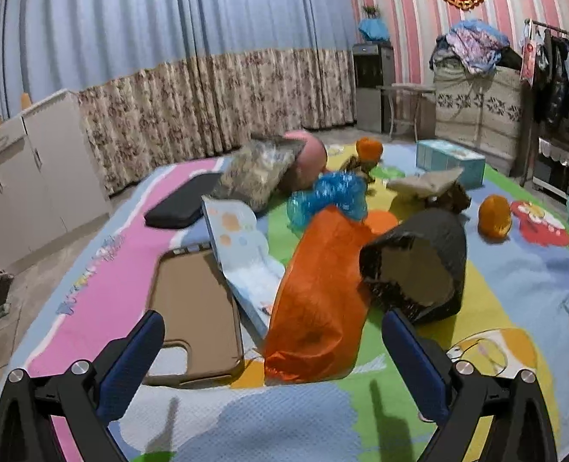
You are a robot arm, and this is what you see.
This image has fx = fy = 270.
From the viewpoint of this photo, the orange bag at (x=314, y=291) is 15.7 cm away.
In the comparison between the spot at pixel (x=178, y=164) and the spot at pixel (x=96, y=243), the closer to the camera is the spot at pixel (x=96, y=243).
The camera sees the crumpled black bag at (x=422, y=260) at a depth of 15.0 cm.
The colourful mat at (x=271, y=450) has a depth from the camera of 8.9 cm.
